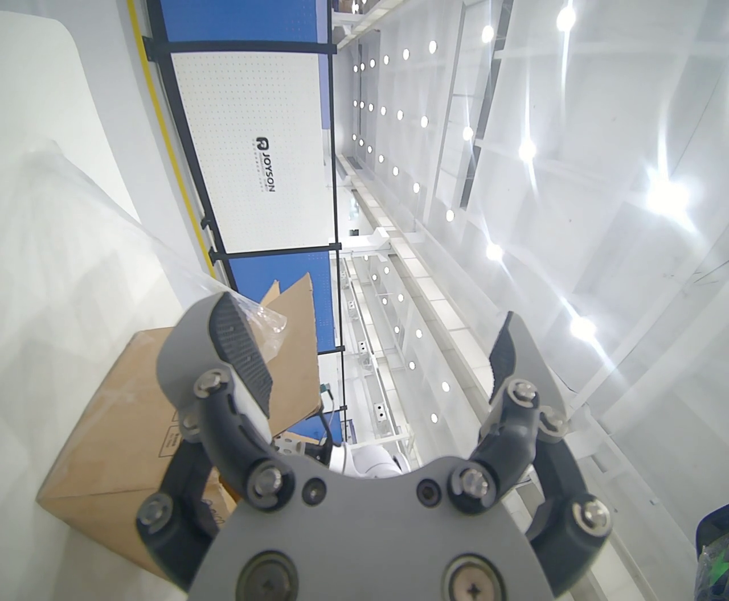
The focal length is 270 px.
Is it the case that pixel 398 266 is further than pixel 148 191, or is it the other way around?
pixel 398 266

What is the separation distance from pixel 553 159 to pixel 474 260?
11.517 feet

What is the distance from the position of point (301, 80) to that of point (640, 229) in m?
6.287

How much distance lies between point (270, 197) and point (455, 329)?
740.9cm

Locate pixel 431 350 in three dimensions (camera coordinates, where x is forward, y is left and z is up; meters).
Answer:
(8.966, -1.986, -1.647)

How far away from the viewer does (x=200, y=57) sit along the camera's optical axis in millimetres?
1578

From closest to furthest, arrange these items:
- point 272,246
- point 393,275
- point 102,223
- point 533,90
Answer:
point 102,223
point 272,246
point 533,90
point 393,275

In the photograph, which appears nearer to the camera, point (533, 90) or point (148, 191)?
point (148, 191)

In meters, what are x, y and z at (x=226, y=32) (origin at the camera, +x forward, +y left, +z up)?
(1.526, 0.885, 1.630)

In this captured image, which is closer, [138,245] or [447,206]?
[138,245]

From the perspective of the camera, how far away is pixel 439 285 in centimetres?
986.4

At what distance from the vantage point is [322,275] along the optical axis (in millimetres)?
2835

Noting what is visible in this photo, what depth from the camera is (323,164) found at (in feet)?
7.074

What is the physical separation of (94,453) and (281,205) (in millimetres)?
2341

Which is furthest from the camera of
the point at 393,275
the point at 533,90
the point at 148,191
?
the point at 393,275

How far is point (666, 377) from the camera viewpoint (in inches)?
179.37

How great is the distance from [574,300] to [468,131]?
5.810m

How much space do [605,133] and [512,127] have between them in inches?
97.63

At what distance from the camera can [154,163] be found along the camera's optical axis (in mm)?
1558

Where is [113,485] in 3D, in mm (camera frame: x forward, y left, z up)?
(196, 202, -145)

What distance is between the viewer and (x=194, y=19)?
145.1 centimetres

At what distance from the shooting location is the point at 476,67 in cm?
750.8

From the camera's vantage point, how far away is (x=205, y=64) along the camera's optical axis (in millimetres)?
1604
